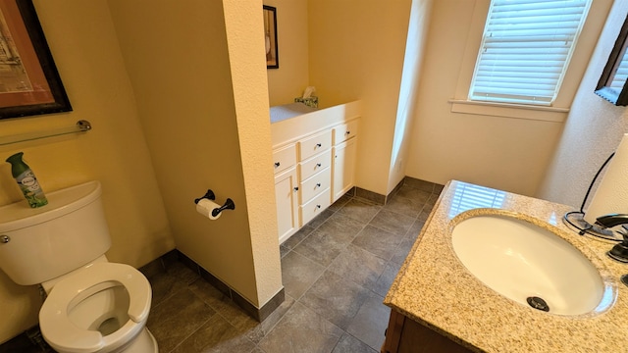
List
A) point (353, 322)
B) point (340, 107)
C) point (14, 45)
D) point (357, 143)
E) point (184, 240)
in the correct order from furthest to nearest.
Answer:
point (357, 143), point (340, 107), point (184, 240), point (353, 322), point (14, 45)

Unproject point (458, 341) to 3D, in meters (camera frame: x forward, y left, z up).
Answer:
(0.56, -0.31, -0.35)

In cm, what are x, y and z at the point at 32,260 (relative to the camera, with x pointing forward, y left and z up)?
(108, 117, -35)

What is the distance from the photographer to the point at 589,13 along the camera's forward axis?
1.78m

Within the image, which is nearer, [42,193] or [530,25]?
[42,193]

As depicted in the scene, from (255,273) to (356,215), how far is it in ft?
4.24

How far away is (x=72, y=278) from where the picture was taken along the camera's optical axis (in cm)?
120

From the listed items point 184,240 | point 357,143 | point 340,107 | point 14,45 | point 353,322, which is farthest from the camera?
point 357,143

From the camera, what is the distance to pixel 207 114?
1062 millimetres

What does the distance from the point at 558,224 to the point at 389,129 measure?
4.88ft

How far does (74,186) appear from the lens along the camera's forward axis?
1.26 m

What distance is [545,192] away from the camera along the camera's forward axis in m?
2.01

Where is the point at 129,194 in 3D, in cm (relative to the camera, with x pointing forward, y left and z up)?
(150, 106, -10)

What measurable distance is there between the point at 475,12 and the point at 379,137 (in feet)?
4.02

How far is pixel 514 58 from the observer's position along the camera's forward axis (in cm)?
209

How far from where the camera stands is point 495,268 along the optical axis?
876mm

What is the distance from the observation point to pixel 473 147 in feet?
8.11

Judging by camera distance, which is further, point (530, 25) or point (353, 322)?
point (530, 25)

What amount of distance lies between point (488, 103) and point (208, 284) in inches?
103

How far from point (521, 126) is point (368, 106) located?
51.1 inches

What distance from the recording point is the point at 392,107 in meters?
2.17

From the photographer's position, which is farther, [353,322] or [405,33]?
[405,33]

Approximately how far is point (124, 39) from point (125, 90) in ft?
0.81
